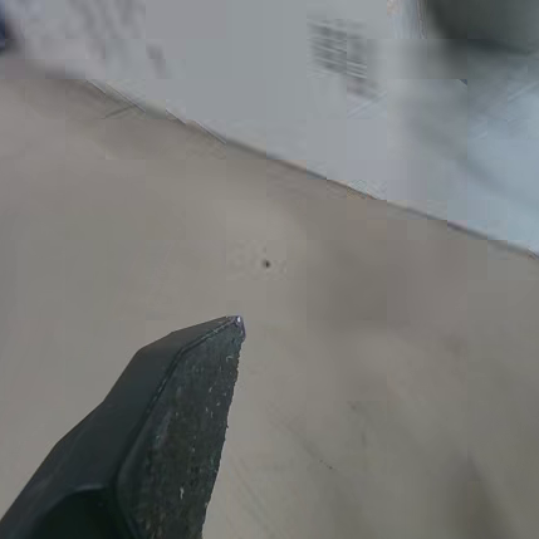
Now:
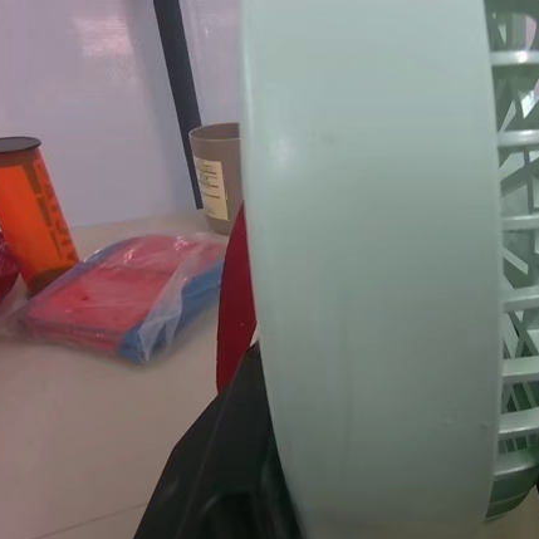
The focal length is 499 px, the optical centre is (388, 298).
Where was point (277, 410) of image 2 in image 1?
out of view
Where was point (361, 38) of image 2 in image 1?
out of view
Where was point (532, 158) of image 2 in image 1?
out of view
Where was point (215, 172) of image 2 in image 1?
out of view
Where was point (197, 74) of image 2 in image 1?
out of view
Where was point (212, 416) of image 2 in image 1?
on the gripper
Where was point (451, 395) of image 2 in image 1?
out of view
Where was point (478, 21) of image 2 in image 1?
out of view
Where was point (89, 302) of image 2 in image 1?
out of view
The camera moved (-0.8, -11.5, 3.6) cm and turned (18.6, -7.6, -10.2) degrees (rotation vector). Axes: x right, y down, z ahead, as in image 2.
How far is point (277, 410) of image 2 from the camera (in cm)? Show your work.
Same point in image 1: out of view, so can't triangulate
Estimated depth ≈ 5.6 cm
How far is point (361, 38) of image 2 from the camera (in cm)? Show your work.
Same point in image 1: out of view, so can't triangulate
Estimated depth ≈ 5.6 cm
